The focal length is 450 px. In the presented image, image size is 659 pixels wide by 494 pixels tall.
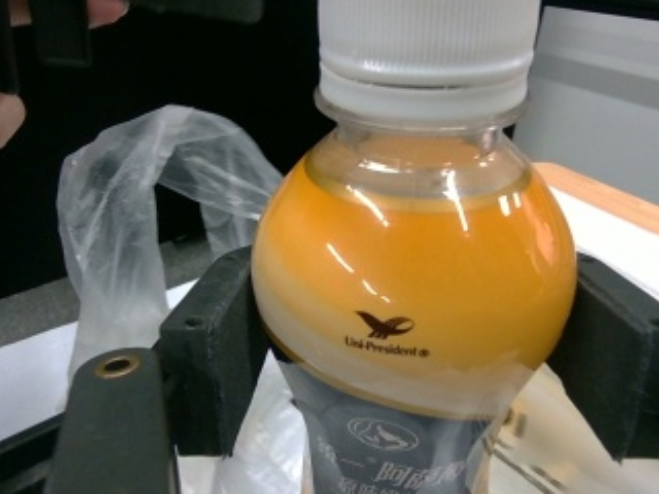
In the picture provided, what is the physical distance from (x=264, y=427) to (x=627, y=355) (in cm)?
19.9

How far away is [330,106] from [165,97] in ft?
3.66

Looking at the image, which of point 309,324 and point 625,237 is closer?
point 309,324

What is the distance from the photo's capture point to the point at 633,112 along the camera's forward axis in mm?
1203

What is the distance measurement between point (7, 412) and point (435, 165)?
288 millimetres

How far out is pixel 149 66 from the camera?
1015 mm

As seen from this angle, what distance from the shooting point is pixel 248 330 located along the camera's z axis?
0.288 feet

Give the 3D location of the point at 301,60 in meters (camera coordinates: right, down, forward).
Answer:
(-0.072, -0.501, 1.207)

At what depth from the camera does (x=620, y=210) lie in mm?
424

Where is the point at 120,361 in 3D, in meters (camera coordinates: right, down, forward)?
(-0.031, 0.017, 0.068)

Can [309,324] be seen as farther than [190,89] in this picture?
No

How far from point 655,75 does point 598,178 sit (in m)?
0.34

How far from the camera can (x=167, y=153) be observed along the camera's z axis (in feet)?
0.57

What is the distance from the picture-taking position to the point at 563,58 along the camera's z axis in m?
1.31

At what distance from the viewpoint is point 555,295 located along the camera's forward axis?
0.07 meters

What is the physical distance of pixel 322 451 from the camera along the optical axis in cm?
8.9

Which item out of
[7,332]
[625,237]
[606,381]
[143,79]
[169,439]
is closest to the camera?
[169,439]

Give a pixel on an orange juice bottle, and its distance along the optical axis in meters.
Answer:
(412, 268), 0.065 meters
